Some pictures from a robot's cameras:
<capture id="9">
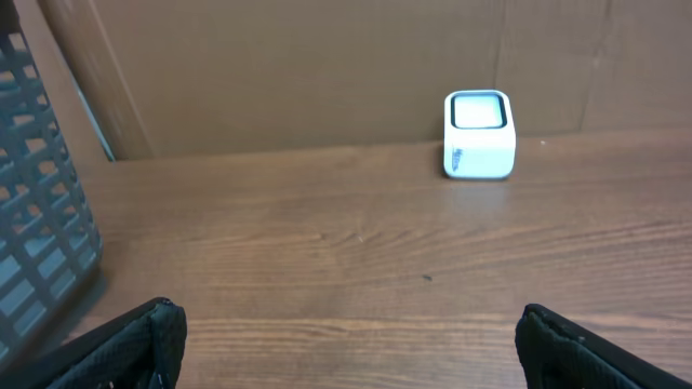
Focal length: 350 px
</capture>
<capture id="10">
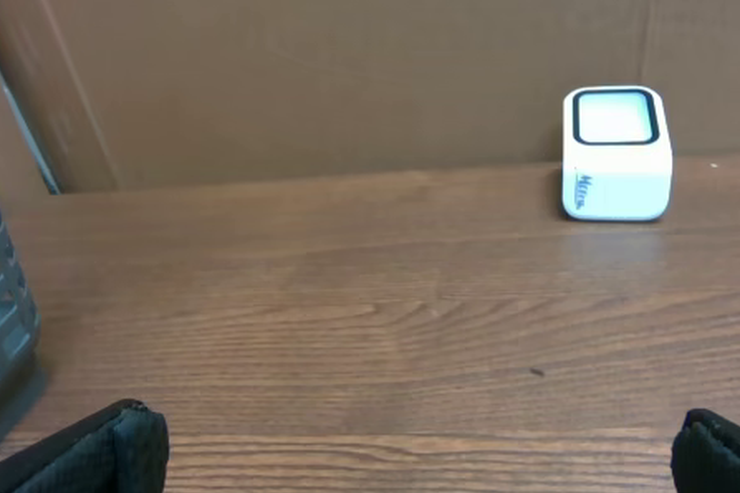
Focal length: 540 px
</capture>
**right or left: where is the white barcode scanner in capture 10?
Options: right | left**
right

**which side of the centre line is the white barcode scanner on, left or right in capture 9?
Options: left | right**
right

